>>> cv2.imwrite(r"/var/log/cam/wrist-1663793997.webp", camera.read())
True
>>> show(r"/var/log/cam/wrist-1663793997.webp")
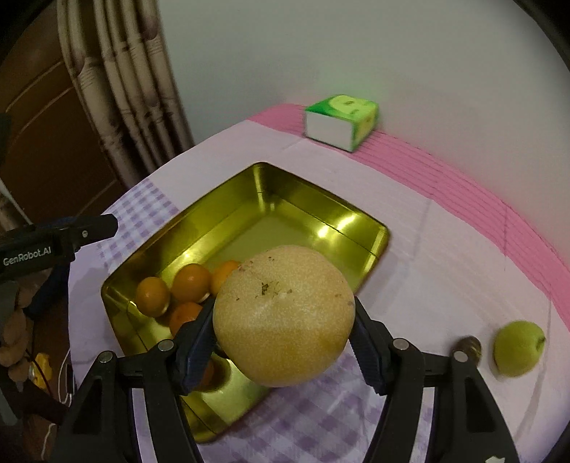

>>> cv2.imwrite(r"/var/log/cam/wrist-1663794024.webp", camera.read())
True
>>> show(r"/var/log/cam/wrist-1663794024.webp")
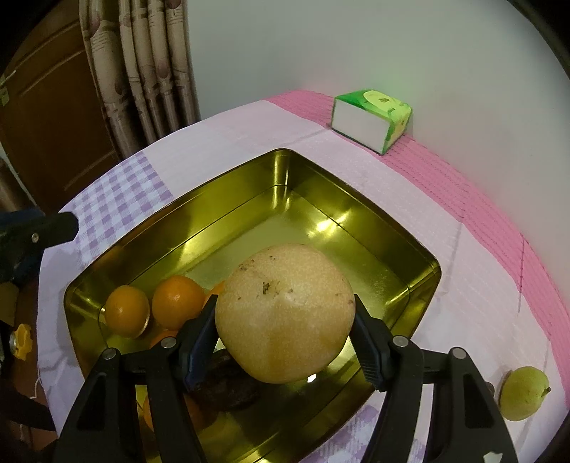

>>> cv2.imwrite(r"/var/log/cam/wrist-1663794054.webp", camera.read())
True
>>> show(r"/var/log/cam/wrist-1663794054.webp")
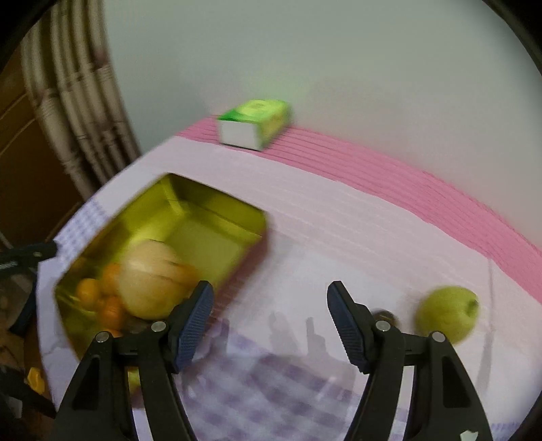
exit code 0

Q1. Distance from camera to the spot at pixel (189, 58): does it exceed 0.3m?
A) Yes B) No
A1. A)

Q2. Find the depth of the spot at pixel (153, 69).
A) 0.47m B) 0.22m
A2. A)

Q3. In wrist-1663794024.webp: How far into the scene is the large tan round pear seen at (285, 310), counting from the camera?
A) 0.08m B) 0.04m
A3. A)

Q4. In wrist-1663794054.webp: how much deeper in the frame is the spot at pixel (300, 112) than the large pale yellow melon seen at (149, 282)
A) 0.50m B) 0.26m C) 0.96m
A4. B)

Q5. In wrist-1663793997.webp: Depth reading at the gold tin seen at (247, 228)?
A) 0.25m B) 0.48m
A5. A)

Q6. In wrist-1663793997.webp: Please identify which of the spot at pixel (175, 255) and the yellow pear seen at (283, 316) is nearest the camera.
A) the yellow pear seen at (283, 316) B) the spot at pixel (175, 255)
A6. A)

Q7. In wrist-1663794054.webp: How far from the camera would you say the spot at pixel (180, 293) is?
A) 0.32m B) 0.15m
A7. B)

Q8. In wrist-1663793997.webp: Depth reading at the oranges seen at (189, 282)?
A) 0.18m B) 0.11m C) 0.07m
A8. A)

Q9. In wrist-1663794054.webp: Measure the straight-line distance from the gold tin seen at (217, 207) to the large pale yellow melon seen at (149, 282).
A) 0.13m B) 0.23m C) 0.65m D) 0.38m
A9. A)

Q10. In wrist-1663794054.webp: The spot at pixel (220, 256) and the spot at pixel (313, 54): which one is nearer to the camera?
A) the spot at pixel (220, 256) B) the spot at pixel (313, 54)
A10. A)

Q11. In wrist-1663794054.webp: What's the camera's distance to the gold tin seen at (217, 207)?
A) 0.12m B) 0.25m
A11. B)

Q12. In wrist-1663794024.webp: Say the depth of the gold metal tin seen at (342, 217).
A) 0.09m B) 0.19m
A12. B)

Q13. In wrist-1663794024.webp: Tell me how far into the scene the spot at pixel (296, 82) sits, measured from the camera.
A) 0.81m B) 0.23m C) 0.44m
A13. C)

